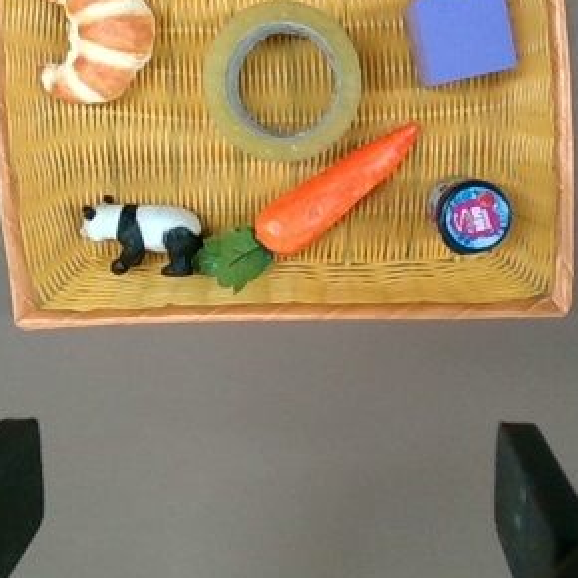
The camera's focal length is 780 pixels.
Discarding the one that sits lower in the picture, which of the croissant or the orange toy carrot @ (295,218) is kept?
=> the croissant
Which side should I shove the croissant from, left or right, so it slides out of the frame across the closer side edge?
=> right
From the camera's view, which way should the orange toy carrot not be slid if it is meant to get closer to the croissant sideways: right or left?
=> right
